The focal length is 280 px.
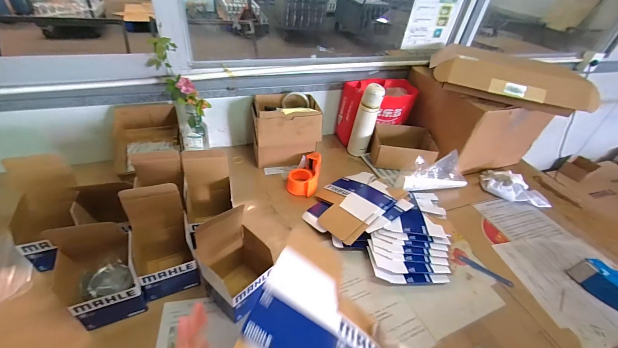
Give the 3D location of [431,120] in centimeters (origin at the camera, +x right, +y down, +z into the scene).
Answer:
(42.9, -18.6, 97.6)

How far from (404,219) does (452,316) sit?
22.9 cm

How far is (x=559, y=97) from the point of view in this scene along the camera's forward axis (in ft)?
2.271

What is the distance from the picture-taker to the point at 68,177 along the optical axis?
585 millimetres

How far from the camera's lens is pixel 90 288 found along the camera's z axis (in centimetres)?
49.3

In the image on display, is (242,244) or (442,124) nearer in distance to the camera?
(242,244)

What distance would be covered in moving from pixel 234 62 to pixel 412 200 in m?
0.638

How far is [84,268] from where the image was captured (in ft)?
1.615

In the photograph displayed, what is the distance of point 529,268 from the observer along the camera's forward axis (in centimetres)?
68.4

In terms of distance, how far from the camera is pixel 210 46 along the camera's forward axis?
75.05 inches

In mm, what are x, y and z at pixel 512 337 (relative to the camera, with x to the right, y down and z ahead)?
(410, 330, 564)

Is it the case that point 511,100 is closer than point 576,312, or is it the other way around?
point 576,312

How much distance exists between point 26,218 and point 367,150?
0.889m

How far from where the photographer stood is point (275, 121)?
77.7 cm

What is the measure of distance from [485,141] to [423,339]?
24.36 inches

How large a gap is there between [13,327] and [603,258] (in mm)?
1291

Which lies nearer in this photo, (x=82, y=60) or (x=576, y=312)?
(x=576, y=312)

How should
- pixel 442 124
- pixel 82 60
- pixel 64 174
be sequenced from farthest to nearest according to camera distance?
pixel 442 124 > pixel 82 60 > pixel 64 174

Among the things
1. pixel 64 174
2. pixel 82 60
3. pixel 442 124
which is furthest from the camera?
pixel 442 124

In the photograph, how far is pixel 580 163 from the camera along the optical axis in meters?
1.662

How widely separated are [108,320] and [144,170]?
0.937ft

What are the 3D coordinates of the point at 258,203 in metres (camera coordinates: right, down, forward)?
(-0.141, 0.082, 0.771)

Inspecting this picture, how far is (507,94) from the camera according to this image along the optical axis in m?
0.752
